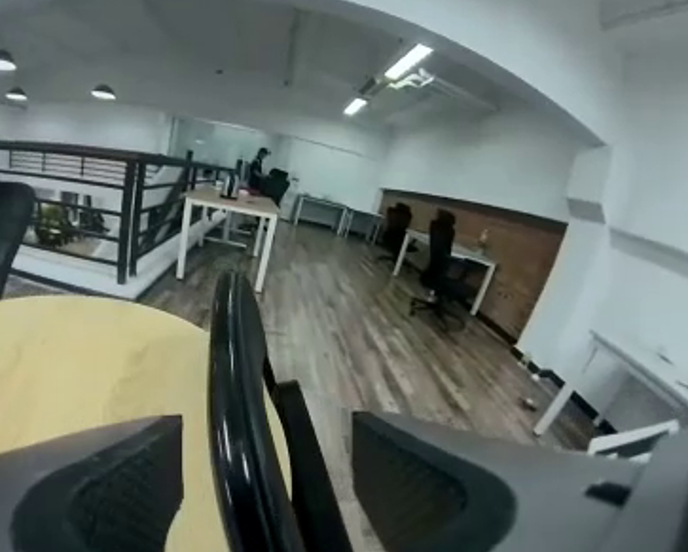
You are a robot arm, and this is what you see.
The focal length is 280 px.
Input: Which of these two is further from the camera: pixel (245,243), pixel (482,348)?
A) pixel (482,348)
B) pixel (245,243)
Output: B)
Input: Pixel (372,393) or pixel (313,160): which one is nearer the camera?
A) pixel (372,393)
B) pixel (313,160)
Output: A)
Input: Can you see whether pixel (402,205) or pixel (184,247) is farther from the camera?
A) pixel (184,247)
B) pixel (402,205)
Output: B)
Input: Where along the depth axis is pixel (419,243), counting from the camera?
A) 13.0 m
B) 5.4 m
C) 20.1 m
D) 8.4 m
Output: B)
